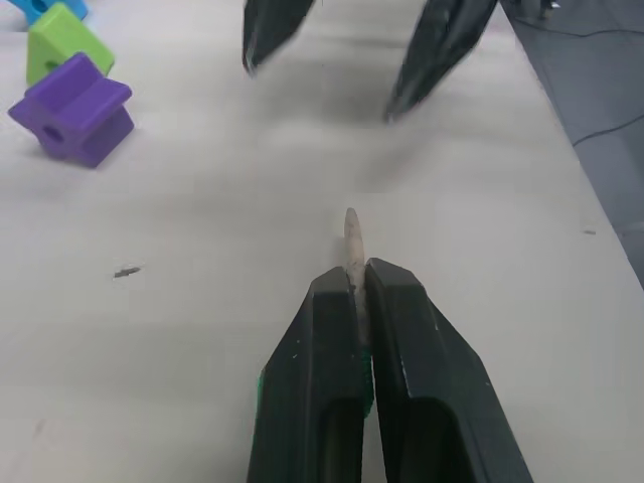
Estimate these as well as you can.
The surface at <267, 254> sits 5.0 inches from the camera.
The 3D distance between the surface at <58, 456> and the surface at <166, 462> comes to 1.0 inches.
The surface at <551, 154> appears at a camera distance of 6.6 inches.
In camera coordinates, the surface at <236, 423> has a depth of 3.7 inches.
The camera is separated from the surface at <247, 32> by 5.3 inches.
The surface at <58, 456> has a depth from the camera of 3.5 inches.
